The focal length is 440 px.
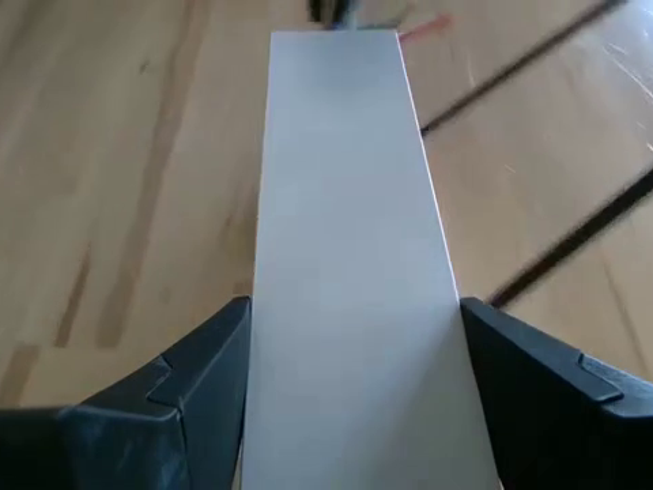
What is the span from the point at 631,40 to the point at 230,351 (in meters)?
0.36

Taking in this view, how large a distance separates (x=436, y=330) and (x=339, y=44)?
0.11 m

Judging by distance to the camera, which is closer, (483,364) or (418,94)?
(483,364)

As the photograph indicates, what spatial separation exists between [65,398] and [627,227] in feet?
0.89

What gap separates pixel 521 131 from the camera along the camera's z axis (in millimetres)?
256

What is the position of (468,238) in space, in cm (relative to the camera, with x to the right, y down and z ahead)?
(7.0, -0.3, 21.8)

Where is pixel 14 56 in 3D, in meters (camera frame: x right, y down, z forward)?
(-0.194, -0.117, 0.271)

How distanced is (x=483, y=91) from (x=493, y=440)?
236 mm

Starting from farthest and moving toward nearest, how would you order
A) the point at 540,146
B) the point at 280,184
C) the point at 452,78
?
the point at 452,78 > the point at 540,146 > the point at 280,184

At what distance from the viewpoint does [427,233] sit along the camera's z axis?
112mm

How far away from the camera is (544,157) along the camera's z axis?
24.7cm

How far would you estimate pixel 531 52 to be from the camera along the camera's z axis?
294 mm

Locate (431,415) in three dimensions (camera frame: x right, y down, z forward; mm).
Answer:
(21, 34, 87)

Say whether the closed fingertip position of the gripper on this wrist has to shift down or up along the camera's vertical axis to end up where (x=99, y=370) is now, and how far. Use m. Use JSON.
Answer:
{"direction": "down", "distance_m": 0.032}

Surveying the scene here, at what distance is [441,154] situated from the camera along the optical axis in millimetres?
244

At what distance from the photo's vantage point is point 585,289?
0.21 metres

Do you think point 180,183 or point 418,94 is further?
point 418,94

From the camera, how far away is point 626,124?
26.3 centimetres

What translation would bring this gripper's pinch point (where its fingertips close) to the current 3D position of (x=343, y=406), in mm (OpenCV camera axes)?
(-6, 13, -21)

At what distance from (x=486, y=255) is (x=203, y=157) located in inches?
6.04

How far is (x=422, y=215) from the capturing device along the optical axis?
11.5cm

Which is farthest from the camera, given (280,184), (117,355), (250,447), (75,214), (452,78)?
(452,78)

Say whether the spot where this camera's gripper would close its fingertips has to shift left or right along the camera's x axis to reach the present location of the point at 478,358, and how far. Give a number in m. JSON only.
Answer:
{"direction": "right", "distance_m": 0.022}

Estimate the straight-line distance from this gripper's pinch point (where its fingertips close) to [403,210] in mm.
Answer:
31

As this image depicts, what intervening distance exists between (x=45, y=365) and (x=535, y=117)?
28.2 cm

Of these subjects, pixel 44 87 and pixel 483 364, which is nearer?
pixel 483 364

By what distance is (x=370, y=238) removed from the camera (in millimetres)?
111
